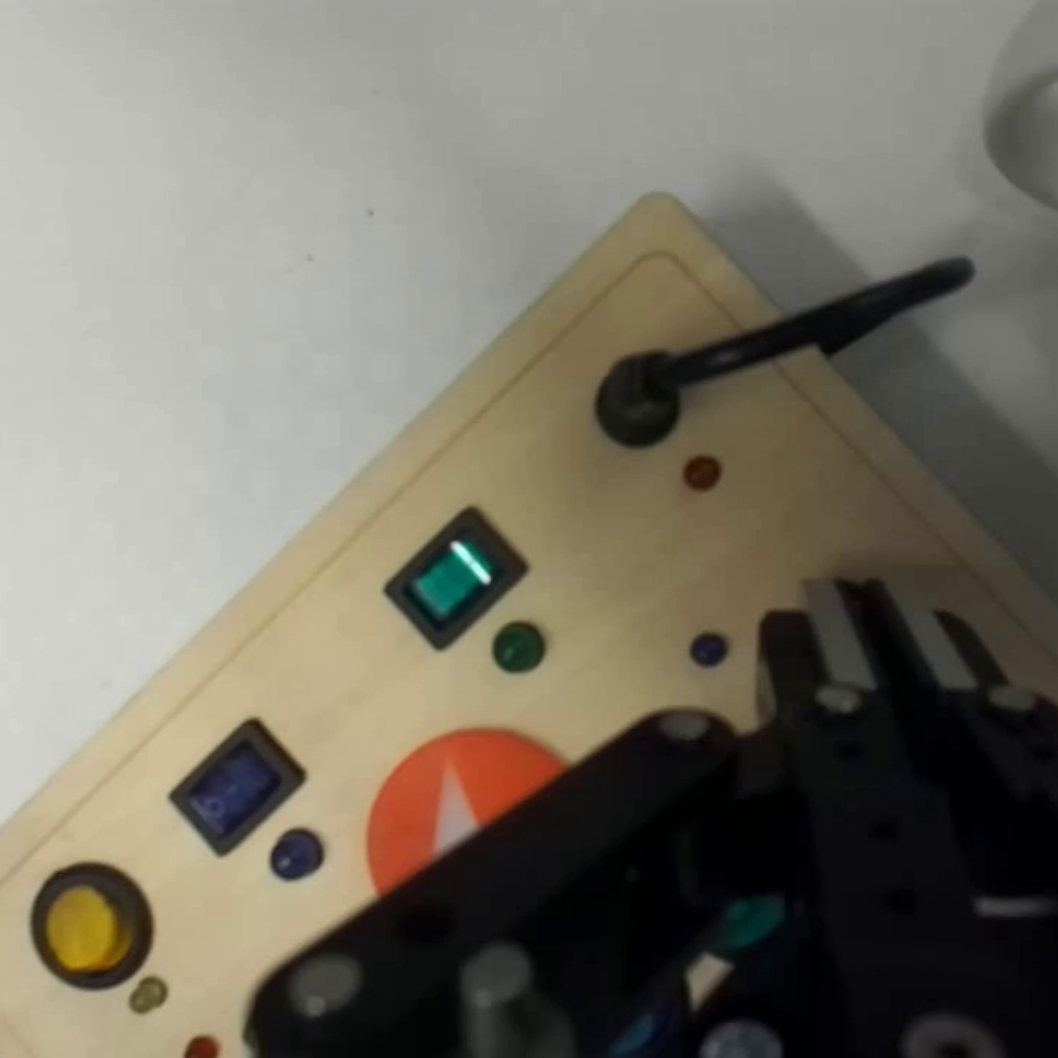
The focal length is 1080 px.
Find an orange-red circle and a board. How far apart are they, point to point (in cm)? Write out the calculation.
Orange-red circle: at (412, 807), depth ≈ 18.5 cm
Board: at (554, 516), depth ≈ 17.9 cm
Offset across the image ≈ 5.6 cm
Depth offset = 18.5 − 17.9 = 0.6 cm
Distance = √(offset across the image² + depth offset²) = √(5.6² + 0.6²) = 5.6 cm
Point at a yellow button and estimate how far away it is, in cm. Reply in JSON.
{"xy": [85, 927], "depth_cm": 19.2}
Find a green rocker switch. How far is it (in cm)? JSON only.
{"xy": [454, 576], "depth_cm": 18.1}
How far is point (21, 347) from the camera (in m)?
0.219
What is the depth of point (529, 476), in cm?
17.9
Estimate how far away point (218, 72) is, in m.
0.210
